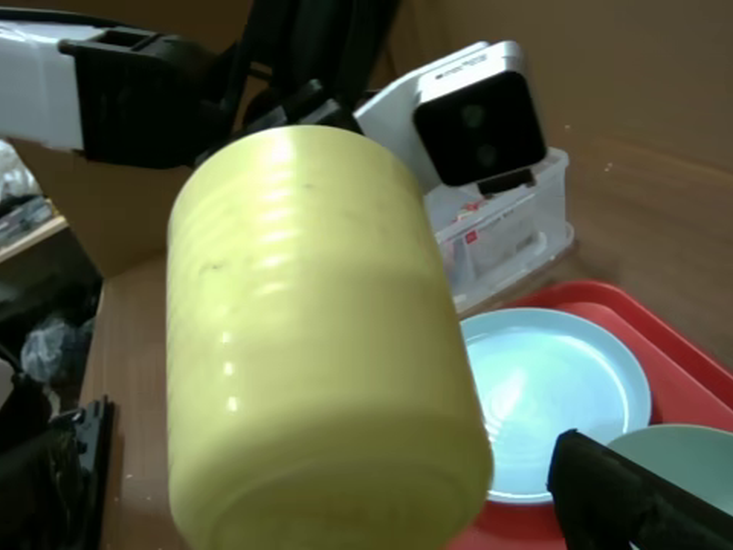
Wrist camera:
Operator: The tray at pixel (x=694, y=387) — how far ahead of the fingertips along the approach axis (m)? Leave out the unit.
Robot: 0.218
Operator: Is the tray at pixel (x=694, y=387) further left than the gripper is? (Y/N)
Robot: N
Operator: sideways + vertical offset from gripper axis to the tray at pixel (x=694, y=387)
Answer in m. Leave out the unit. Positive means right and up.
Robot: [0.271, -0.150]
